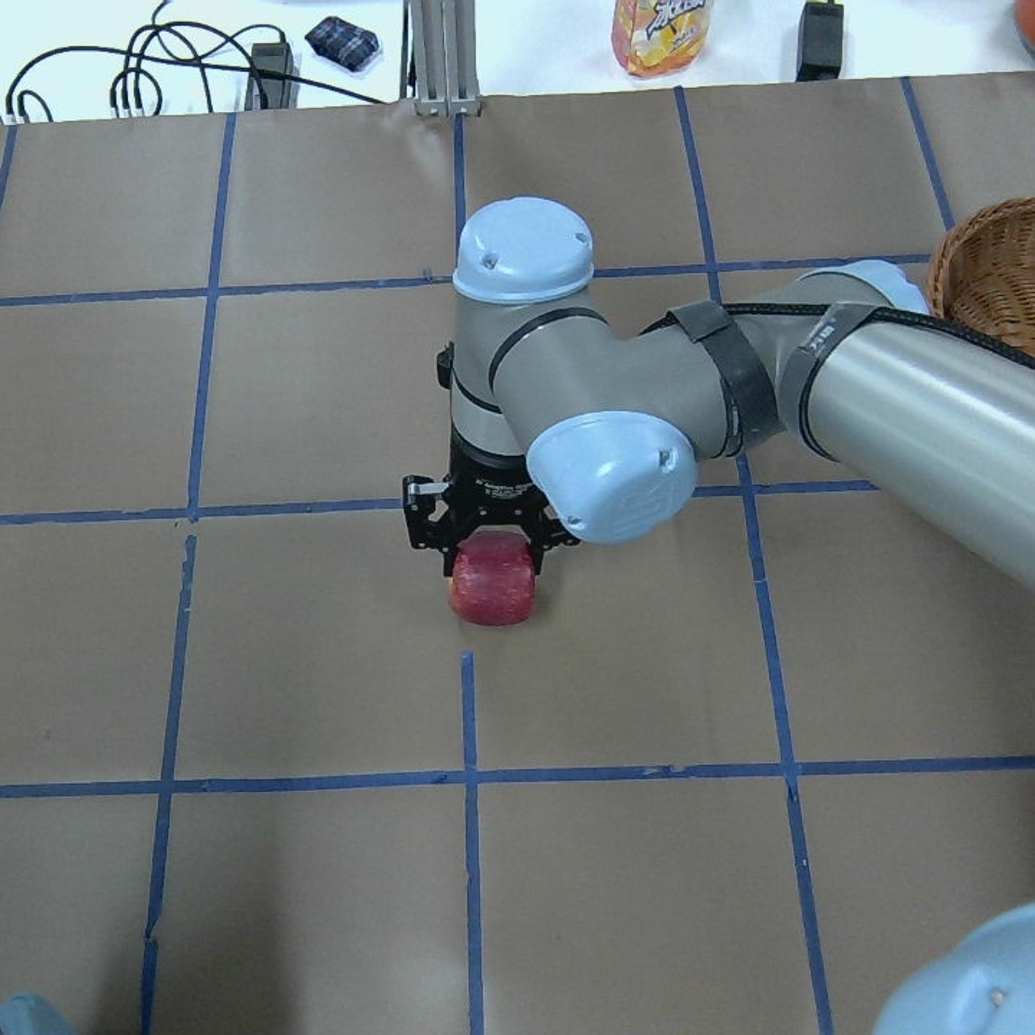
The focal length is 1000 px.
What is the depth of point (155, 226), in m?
1.033
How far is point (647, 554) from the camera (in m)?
0.855
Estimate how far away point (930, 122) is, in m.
1.034
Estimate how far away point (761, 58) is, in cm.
118.4
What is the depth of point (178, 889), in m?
0.764
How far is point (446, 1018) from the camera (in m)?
0.716
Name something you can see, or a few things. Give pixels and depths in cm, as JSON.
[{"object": "black power adapter", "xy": [820, 26], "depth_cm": 117.4}, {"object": "aluminium frame post", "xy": [442, 33], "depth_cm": 97.3}, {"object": "small dark blue pouch", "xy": [351, 46], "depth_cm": 120.3}, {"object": "yellow juice bottle", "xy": [650, 38], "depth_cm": 114.3}]
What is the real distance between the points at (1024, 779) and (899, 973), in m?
0.180
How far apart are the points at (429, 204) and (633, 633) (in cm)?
49.0
